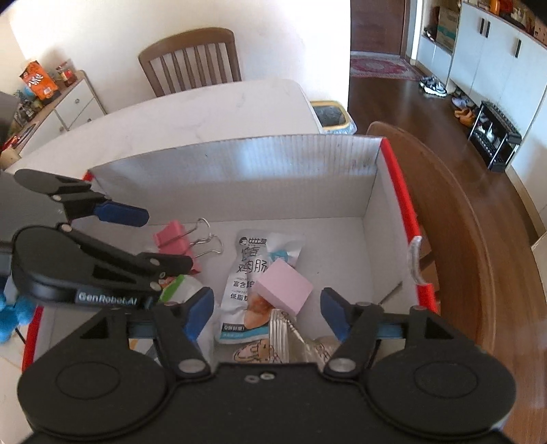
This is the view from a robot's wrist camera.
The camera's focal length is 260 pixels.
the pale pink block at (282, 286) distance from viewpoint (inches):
8
